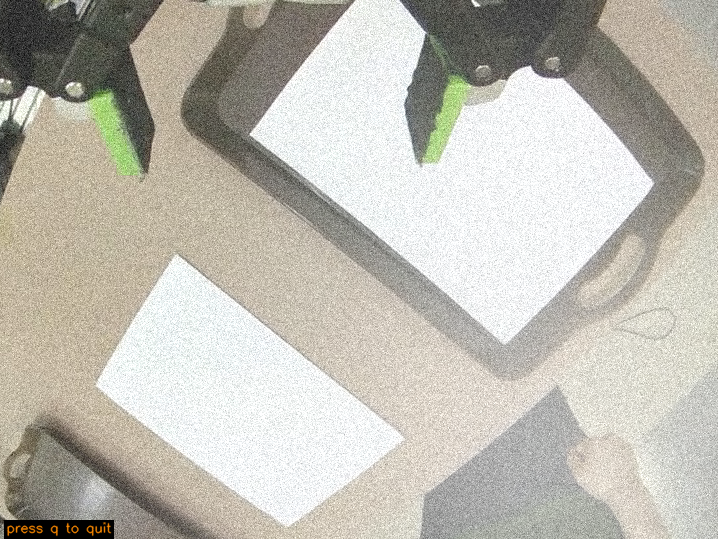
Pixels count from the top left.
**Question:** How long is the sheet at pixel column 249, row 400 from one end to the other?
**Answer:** 298mm

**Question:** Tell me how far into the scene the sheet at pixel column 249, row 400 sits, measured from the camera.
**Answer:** 496mm

